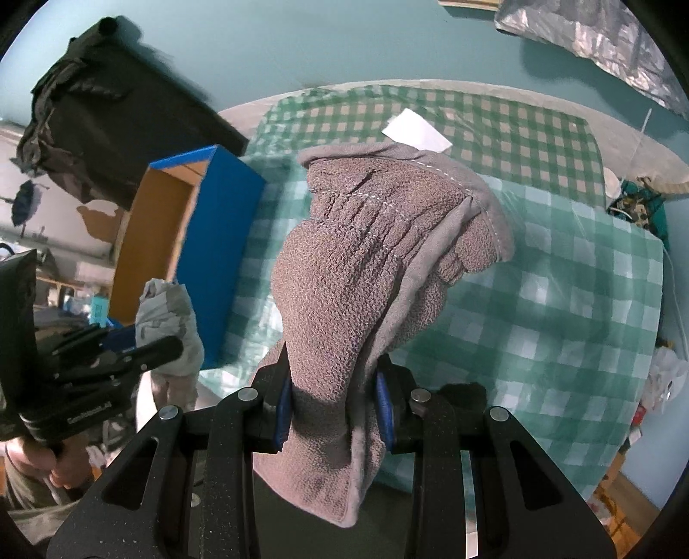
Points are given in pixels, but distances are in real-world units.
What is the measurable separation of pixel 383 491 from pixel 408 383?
0.272 meters

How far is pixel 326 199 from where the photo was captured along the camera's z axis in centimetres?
9.6

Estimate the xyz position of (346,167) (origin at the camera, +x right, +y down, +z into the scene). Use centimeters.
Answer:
(0.5, -4.2, 9.5)

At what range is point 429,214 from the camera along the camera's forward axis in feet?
0.282

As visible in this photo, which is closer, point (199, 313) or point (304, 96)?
point (199, 313)

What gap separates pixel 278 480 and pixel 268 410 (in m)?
0.062

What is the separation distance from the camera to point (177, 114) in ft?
2.628

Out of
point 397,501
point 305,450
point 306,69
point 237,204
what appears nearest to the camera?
point 305,450

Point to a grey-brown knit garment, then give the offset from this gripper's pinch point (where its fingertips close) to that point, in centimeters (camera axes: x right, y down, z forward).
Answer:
[366, 267], offset (1.0, -4.0, -4.1)

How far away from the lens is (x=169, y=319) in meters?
0.169

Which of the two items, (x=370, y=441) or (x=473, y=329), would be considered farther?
(x=473, y=329)

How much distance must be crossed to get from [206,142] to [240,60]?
45.2 cm

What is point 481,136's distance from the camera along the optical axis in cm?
58.2

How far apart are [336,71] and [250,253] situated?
0.727 m

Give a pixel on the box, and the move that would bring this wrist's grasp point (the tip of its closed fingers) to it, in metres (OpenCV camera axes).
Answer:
(190, 241), offset (-0.175, -0.081, 0.156)

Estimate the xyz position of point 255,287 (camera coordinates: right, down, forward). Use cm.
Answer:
(-11.0, 1.2, 36.1)

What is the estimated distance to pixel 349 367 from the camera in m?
0.089

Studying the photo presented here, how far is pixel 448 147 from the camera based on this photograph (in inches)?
24.18

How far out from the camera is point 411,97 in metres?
0.654

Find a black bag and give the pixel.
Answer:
(108, 125)
